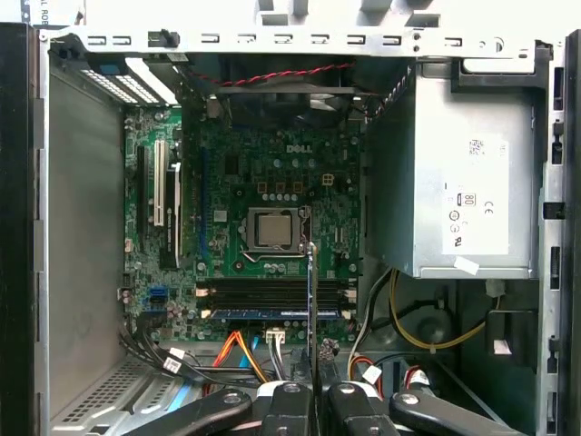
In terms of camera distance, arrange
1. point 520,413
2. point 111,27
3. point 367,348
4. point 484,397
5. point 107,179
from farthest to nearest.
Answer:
point 367,348 > point 107,179 > point 484,397 > point 520,413 > point 111,27

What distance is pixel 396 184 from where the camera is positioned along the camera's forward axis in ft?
0.90

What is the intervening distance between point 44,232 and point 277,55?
0.18 m

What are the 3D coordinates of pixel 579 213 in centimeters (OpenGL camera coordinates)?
(17.8, 0.6, -21.8)

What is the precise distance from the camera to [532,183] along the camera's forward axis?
9.08 inches

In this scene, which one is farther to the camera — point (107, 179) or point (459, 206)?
point (107, 179)

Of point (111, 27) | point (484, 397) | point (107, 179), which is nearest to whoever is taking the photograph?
point (111, 27)

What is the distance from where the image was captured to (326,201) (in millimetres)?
374

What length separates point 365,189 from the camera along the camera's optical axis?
377 millimetres

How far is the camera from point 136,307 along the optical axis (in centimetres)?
37.1

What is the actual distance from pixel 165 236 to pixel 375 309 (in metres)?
0.23

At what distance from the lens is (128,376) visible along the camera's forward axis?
0.34 metres

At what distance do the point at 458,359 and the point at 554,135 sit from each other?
0.810 ft

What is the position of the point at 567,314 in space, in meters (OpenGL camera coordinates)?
(0.173, -0.057, -0.221)

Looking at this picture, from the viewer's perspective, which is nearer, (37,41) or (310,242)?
(37,41)

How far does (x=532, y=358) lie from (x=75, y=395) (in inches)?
13.62

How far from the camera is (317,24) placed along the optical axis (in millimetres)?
378

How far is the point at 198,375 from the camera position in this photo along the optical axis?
309 millimetres

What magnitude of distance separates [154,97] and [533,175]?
321mm

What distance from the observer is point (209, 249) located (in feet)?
1.23

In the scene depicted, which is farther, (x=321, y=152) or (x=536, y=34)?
(x=321, y=152)

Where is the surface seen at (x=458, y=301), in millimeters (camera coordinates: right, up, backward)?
(180, -83, -380)

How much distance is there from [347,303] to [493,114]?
8.35 inches
